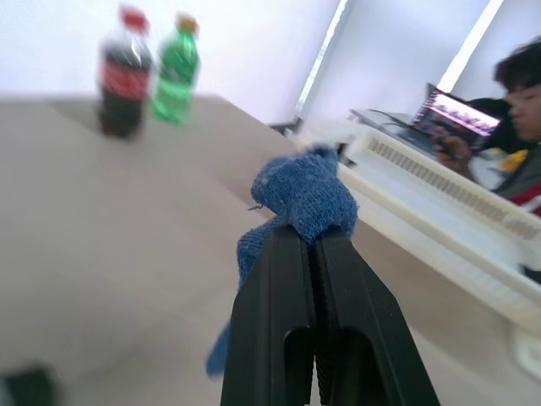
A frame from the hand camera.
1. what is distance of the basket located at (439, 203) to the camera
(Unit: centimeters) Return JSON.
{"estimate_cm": 54.8}
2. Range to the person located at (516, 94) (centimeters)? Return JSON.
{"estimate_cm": 92.1}
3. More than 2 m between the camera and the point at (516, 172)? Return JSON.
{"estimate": false}
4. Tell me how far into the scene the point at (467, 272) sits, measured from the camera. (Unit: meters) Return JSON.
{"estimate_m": 0.318}
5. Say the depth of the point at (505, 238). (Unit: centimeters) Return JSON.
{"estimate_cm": 50.7}
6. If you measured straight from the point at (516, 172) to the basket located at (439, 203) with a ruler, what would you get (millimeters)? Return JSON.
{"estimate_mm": 649}
